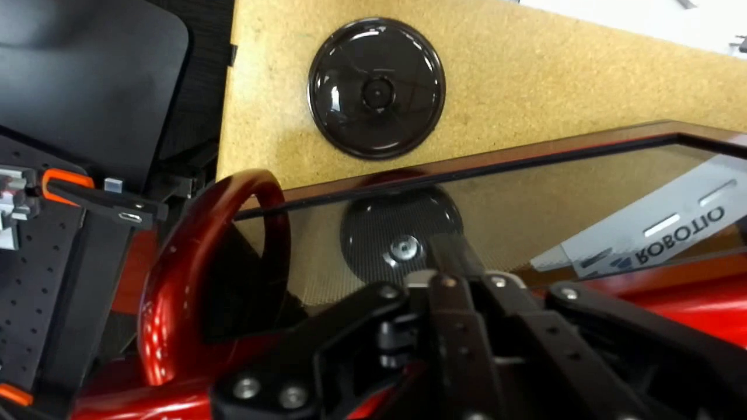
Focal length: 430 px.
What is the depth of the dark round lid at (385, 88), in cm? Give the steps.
Physical size ≈ 12.2 cm
Edges: (308, 88), (444, 88)
Apparent size = 444 − 308 = 136 px
Depth = focal length × physical size ÷ apparent size = 430 × 12.2 ÷ 136 = 38.6 cm
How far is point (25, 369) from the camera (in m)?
0.461
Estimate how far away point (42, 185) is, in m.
0.394
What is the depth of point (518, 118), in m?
0.404
